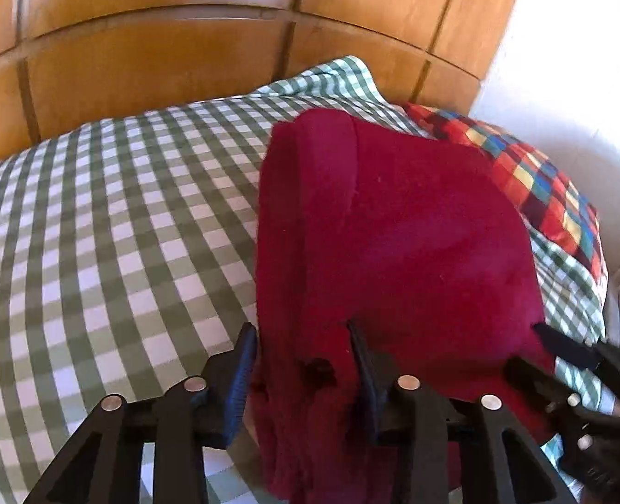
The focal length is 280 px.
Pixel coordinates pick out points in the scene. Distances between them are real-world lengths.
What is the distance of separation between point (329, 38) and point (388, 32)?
0.139m

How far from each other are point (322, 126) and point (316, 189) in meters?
0.048

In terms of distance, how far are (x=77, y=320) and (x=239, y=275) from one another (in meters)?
0.097

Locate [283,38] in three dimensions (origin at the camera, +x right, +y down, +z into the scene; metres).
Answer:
(-0.036, -0.323, 0.337)

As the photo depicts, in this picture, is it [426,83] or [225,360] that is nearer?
[225,360]

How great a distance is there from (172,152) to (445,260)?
22.9cm

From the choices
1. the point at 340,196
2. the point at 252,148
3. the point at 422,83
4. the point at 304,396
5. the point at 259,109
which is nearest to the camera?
the point at 304,396

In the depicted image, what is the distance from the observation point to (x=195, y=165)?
0.214 metres

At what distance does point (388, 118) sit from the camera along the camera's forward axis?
0.406m

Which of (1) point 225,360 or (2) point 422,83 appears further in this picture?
(2) point 422,83

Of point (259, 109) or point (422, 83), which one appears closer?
point (259, 109)

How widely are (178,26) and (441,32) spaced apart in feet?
1.804

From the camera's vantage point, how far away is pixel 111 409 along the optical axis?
60mm

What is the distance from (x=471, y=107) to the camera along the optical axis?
0.716 metres

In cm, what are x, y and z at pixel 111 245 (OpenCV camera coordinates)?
(-12.2, -0.4, 14.5)

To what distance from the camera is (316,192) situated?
138mm

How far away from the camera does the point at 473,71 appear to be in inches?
23.02

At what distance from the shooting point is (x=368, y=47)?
0.418m

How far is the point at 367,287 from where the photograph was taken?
0.126m

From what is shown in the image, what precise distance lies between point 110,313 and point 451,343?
17.7 centimetres

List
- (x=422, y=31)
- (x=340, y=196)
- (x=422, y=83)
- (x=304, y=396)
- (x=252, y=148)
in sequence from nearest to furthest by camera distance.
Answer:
(x=304, y=396)
(x=340, y=196)
(x=252, y=148)
(x=422, y=31)
(x=422, y=83)

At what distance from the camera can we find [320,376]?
0.101 meters

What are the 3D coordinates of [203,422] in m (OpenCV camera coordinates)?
(-0.029, 0.048, 0.065)
